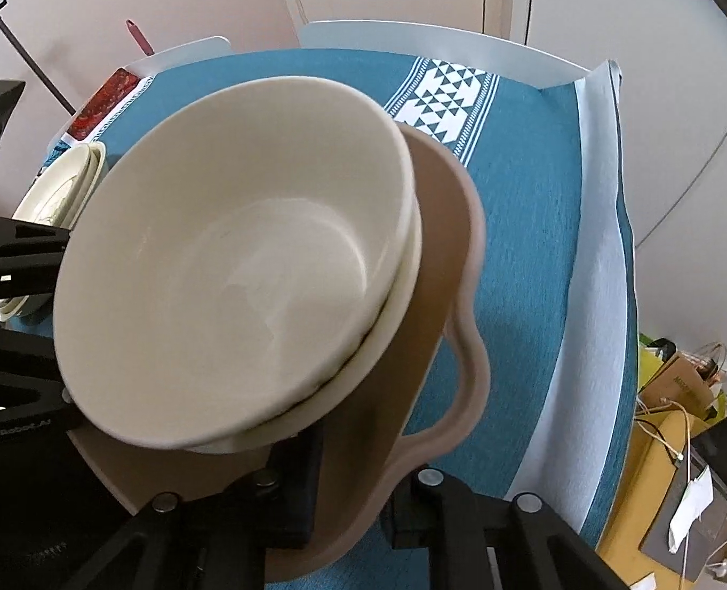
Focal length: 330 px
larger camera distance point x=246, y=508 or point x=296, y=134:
Point x=296, y=134
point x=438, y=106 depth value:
9.1 inches
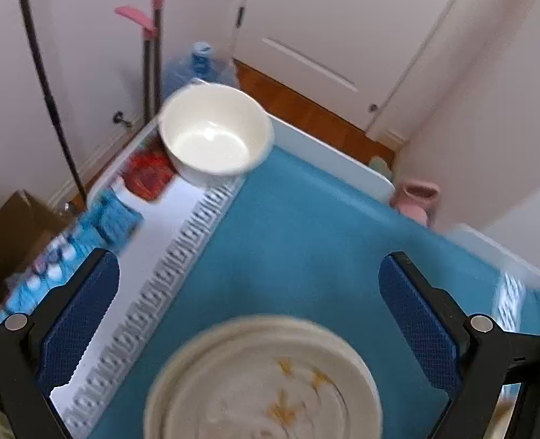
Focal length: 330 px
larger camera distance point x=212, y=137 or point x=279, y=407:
Point x=212, y=137
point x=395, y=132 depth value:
59.6 inches
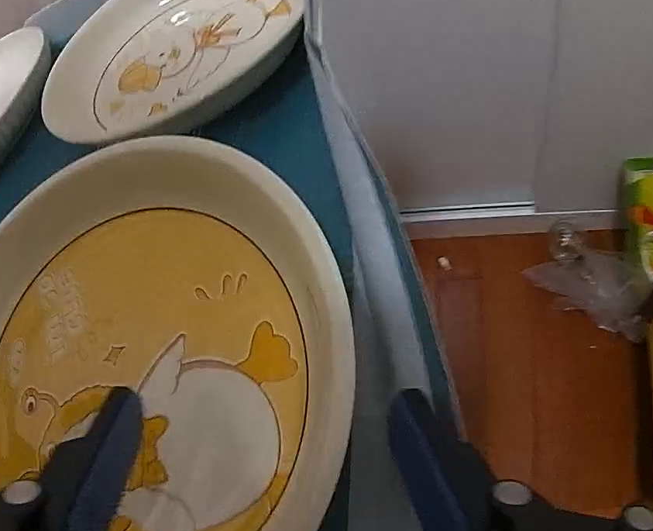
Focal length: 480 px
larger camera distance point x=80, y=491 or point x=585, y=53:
Point x=585, y=53
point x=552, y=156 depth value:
32.1 inches
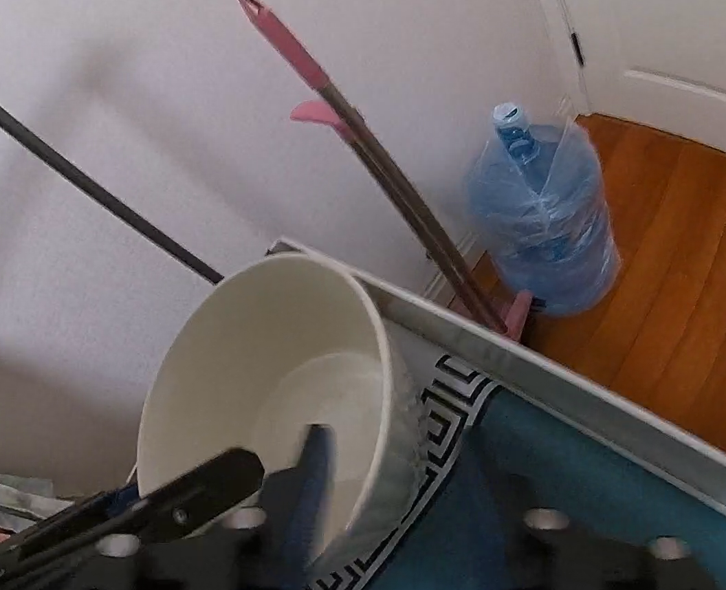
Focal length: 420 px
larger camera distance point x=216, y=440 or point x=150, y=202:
Point x=150, y=202
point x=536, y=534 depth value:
2.7 inches
